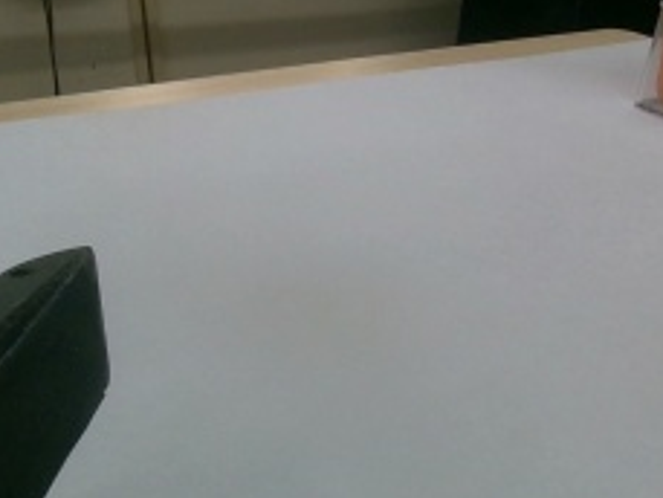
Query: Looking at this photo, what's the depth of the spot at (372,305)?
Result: about 10.1 inches
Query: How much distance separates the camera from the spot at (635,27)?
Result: about 52.2 inches
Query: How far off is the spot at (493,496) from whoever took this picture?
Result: about 7.3 inches
